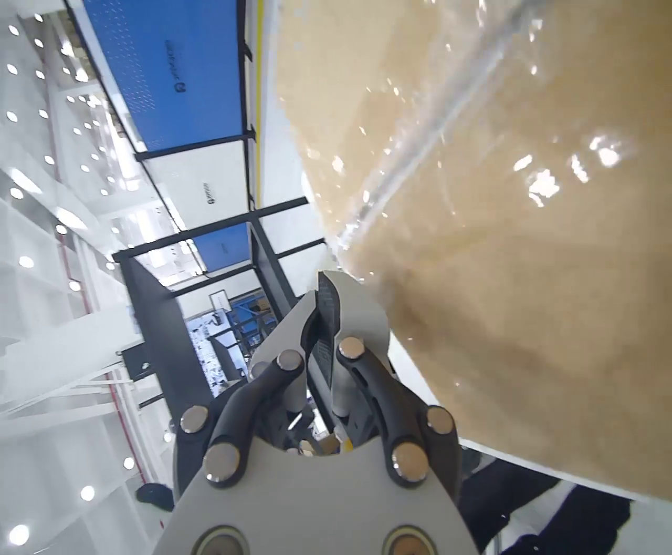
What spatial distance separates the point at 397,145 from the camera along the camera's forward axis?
0.289 meters

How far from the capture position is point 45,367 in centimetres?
267.6

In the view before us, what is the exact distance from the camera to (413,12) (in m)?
0.212

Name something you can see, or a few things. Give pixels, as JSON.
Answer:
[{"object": "box", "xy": [498, 222]}, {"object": "shiny tape", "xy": [421, 146]}]

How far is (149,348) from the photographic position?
55.2 centimetres

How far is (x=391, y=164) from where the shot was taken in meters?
0.309
